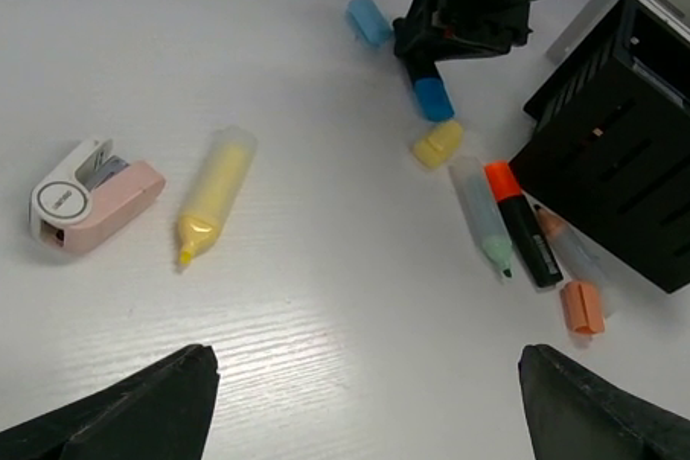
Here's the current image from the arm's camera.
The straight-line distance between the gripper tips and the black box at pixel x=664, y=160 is 14.4 inches.
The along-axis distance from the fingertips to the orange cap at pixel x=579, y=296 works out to 7.6 inches.
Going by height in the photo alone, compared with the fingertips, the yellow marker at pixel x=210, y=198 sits higher.
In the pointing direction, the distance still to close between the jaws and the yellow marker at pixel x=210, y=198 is 6.7 inches.
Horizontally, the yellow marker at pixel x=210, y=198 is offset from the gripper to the left.
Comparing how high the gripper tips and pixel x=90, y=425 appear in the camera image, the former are higher.
